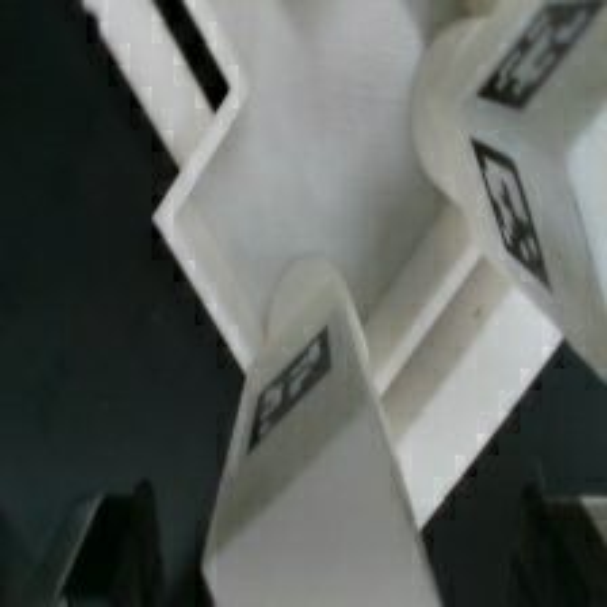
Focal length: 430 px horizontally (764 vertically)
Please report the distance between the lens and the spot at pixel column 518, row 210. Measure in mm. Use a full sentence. Seen from the camera, the spot at pixel column 518, row 210 lies at a depth of 97 mm.
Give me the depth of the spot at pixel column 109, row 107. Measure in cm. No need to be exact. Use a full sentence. In this image, the depth of the spot at pixel column 109, row 107 is roughly 14 cm.
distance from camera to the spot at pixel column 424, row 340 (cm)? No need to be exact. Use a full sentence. Seen from the camera, the spot at pixel column 424, row 340 lies at a depth of 14 cm.
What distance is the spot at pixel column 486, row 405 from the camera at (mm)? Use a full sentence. Measured from the camera, the spot at pixel column 486, row 405 is 146 mm away.
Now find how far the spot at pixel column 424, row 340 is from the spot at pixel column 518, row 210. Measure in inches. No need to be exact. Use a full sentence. Between the spot at pixel column 518, row 210 and the spot at pixel column 424, row 340, the distance is 2 in.
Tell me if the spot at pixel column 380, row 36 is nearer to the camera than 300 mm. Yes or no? Yes
